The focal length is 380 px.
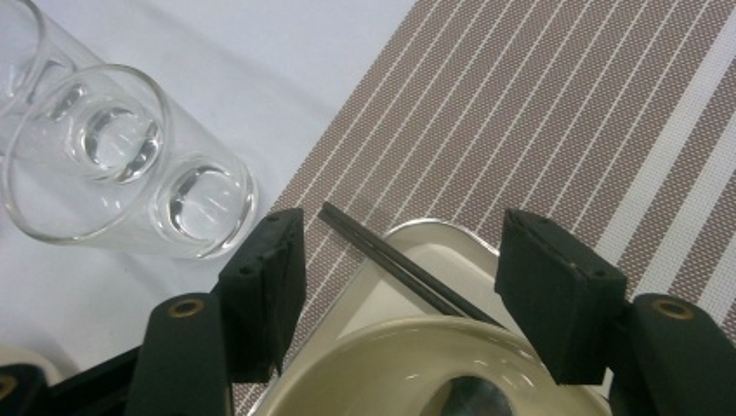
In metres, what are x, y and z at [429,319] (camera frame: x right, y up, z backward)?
(0.020, -0.035, -0.121)

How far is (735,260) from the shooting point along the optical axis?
6.52 inches

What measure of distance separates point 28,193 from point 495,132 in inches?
8.46

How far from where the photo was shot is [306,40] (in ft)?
0.781

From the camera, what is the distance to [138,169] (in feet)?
0.762

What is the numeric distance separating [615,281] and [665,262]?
5.45 inches

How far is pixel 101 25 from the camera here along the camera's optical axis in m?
0.275

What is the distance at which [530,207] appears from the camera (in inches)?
7.38

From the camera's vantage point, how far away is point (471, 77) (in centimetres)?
21.1

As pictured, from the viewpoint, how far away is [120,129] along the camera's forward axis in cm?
23.5

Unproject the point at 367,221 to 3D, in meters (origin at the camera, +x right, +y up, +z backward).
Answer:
(0.000, -0.006, -0.201)

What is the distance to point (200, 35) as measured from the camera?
0.255m

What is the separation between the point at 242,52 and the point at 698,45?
257mm

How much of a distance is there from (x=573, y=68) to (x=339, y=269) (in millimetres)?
165

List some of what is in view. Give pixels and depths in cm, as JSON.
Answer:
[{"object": "cream bowl", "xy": [391, 368], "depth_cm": 14.7}, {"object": "thin dark stick", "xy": [394, 260], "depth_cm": 17.4}]

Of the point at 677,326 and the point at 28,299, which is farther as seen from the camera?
the point at 28,299

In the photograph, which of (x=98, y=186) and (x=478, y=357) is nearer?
(x=478, y=357)

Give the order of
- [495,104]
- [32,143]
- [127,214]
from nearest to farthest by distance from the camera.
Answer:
[127,214] → [32,143] → [495,104]
